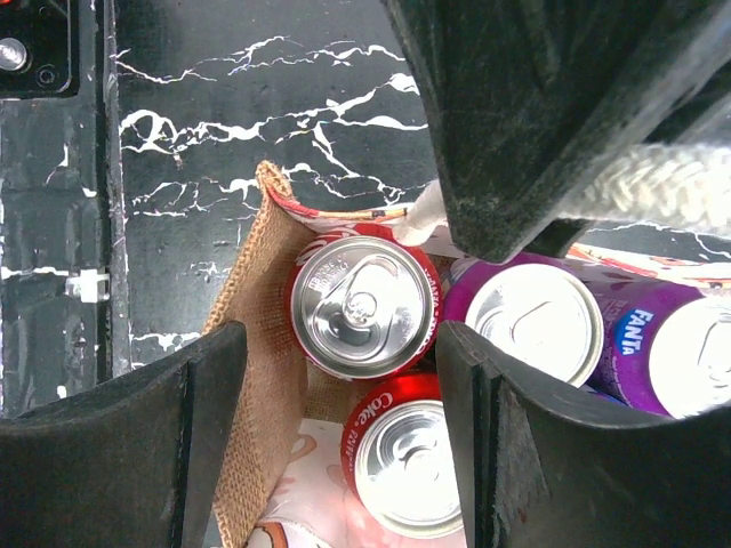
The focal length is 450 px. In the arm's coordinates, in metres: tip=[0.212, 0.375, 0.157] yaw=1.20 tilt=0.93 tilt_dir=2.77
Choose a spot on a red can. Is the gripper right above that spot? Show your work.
Red can: pixel (363, 293)
Where the gripper would land: (343, 326)
Gap right in the image ~ 0.007 m
Gap up in the image ~ 0.011 m
Image right, in the arm's axes = (cos(yaw), sin(yaw)) = (cos(1.20), sin(1.20)) = (0.362, 0.932)
Image up, in the arm's axes = (-sin(yaw), cos(yaw)) = (-0.932, 0.362)
Move = gap right * image right + gap up * image up = 0.007 * (0.362, 0.932) + 0.011 * (-0.932, 0.362) = (-0.008, 0.011) m
Target = tip + move = (0.212, 0.375) + (-0.008, 0.011) = (0.204, 0.386) m
Length of the move = sqrt((-0.008)**2 + 0.011**2) = 0.014 m
Lined up (within 0.02 m)? 0.014 < 0.02, so yes
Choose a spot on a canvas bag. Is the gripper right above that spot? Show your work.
Canvas bag: pixel (242, 299)
Where the gripper would land: (343, 326)
Gap right in the image ~ -0.031 m
Gap up in the image ~ 0.009 m
Image right, in the arm's axes = (cos(yaw), sin(yaw)) = (cos(1.20), sin(1.20)) = (0.362, 0.932)
Image up, in the arm's axes = (-sin(yaw), cos(yaw)) = (-0.932, 0.362)
Move = gap right * image right + gap up * image up = -0.031 * (0.362, 0.932) + 0.009 * (-0.932, 0.362) = (-0.020, -0.026) m
Target = tip + move = (0.212, 0.375) + (-0.020, -0.026) = (0.192, 0.349) m
Length of the move = sqrt((-0.020)**2 + (-0.026)**2) = 0.033 m
Lined up (within 0.02 m)? 0.033 >= 0.02, so no
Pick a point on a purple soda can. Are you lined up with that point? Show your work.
Purple soda can: pixel (529, 305)
Where the gripper would land: (343, 326)
Gap right in the image ~ 0.070 m
Gap up in the image ~ 0.007 m
Image right, in the arm's axes = (cos(yaw), sin(yaw)) = (cos(1.20), sin(1.20)) = (0.362, 0.932)
Image up, in the arm's axes = (-sin(yaw), cos(yaw)) = (-0.932, 0.362)
Move = gap right * image right + gap up * image up = 0.070 * (0.362, 0.932) + 0.007 * (-0.932, 0.362) = (0.019, 0.068) m
Target = tip + move = (0.212, 0.375) + (0.019, 0.068) = (0.231, 0.443) m
Length of the move = sqrt(0.019**2 + 0.068**2) = 0.071 m
Lined up (within 0.02 m)? 0.071 >= 0.02, so no
